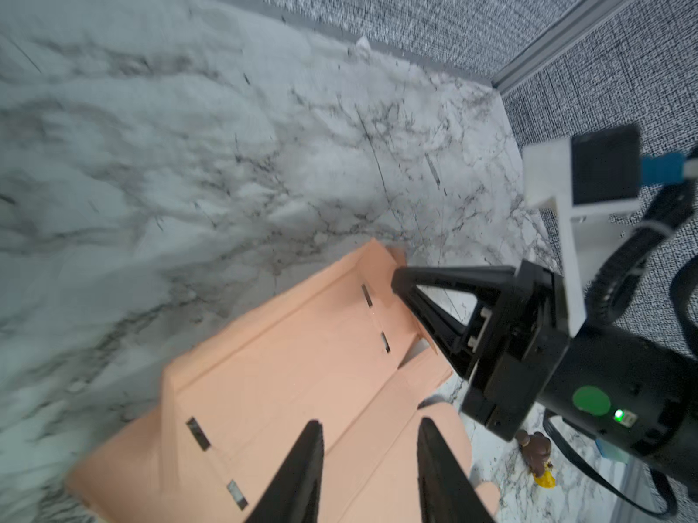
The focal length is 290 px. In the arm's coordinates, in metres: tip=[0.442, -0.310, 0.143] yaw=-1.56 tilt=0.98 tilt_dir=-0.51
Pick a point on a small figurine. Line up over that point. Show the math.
Small figurine: pixel (535, 445)
Going straight down, the gripper lands at: (253, 404)
Offset right in the picture ≈ 0.321 m
Offset up in the picture ≈ -0.057 m
Picture right, in the arm's axes = (cos(yaw), sin(yaw)) = (cos(-1.56), sin(-1.56)) = (0.011, -1.000)
Picture up, in the arm's axes = (-sin(yaw), cos(yaw)) = (1.000, 0.011)
Move = offset right × picture right + offset up × picture up = 0.321 × (0.011, -1.000) + (-0.057) × (1.000, 0.011) = (-0.053, -0.322) m
Goal = tip + move = (0.442, -0.310) + (-0.053, -0.322) = (0.389, -0.632) m
Distance to move = √((-0.053)² + (-0.322)²) = 0.326 m
Lined up to begin with (within 0.02 m)? 0.326 ≥ 0.02, so no
